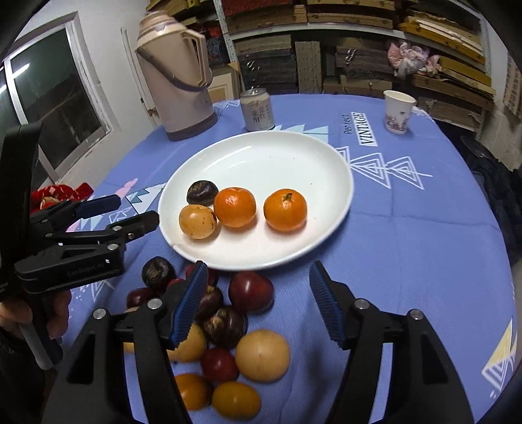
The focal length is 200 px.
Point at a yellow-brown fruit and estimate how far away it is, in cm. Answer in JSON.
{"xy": [197, 221], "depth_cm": 20.7}
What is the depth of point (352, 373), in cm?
3.6
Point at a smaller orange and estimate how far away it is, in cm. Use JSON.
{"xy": [284, 209], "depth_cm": 19.7}
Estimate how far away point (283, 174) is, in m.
0.289
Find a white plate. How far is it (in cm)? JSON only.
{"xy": [261, 157], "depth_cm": 32.7}
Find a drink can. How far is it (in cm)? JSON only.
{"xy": [258, 111], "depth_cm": 37.3}
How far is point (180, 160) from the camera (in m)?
0.401
